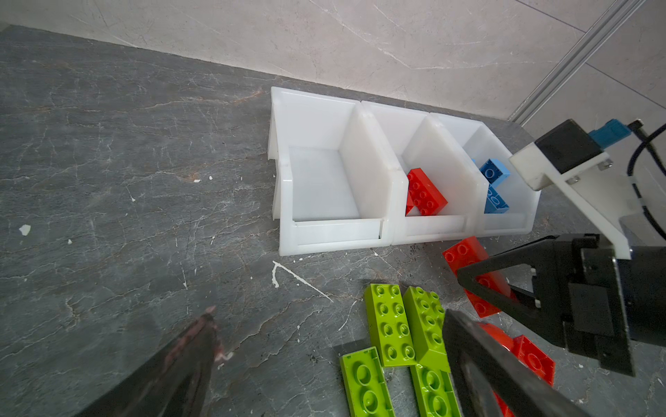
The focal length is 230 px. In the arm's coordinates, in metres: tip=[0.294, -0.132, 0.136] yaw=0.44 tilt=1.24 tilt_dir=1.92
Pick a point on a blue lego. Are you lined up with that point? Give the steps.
Blue lego: at (496, 172)
Spot straight below the gripper: (288, 383)
Offset right in the picture ≈ 0.276 m
Offset up in the picture ≈ 0.240 m
Picture right, in the arm's axes = (cos(yaw), sin(yaw)) = (cos(0.44), sin(0.44)) = (0.905, 0.426)
Picture up, in the arm's axes = (-sin(yaw), cos(yaw)) = (-0.426, 0.905)
Move = offset right × picture right + offset up × picture up = 0.276 × (0.905, 0.426) + 0.240 × (-0.426, 0.905) = (0.148, 0.335) m
Goal = tip + move = (0.294, -0.132) + (0.148, 0.335) = (0.442, 0.203) m
Length of the move = √(0.148² + 0.335²) = 0.366 m
Lined up (within 0.02 m)? 0.366 ≥ 0.02, so no
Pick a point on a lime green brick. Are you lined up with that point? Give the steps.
Lime green brick: at (385, 307)
Spot straight below the gripper: (288, 383)
Offset right in the picture ≈ 0.081 m
Offset up in the picture ≈ 0.054 m
Picture right, in the arm's axes = (cos(yaw), sin(yaw)) = (cos(0.44), sin(0.44)) = (0.905, 0.426)
Picture up, in the arm's axes = (-sin(yaw), cos(yaw)) = (-0.426, 0.905)
Move = offset right × picture right + offset up × picture up = 0.081 × (0.905, 0.426) + 0.054 × (-0.426, 0.905) = (0.050, 0.083) m
Goal = tip + move = (0.294, -0.132) + (0.050, 0.083) = (0.344, -0.049) m
Length of the move = √(0.050² + 0.083²) = 0.097 m
Lined up (within 0.02 m)? 0.097 ≥ 0.02, so no
